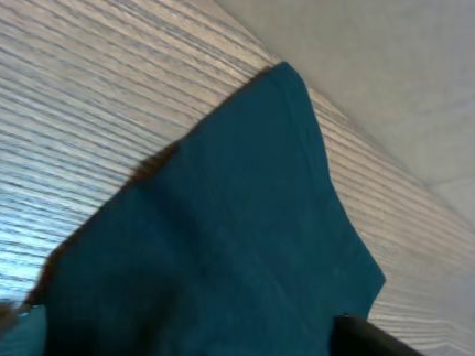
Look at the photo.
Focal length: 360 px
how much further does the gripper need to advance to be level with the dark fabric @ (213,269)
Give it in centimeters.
5
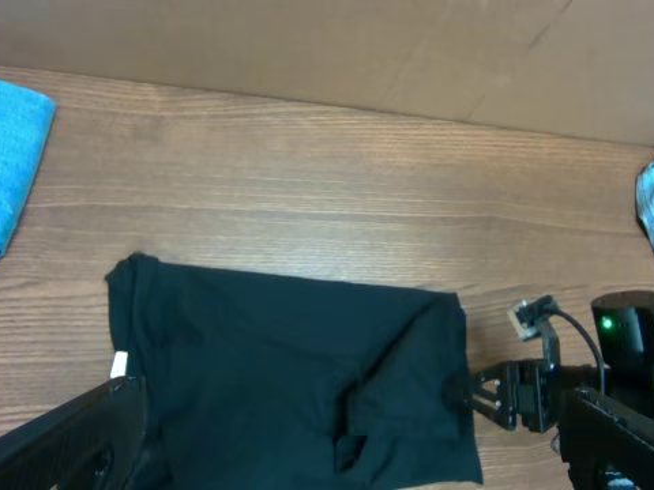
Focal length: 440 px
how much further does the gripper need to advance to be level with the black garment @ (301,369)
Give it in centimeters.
31
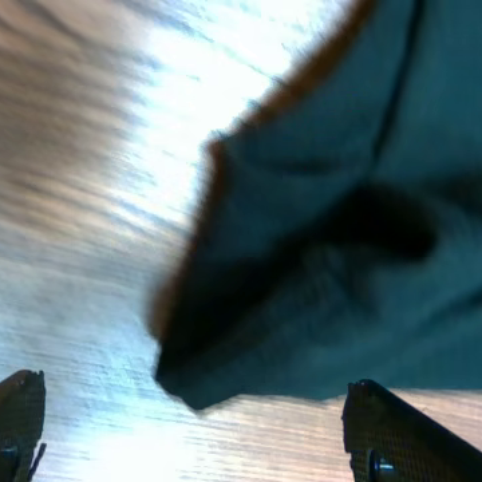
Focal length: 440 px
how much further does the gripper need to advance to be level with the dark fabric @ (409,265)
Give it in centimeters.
5
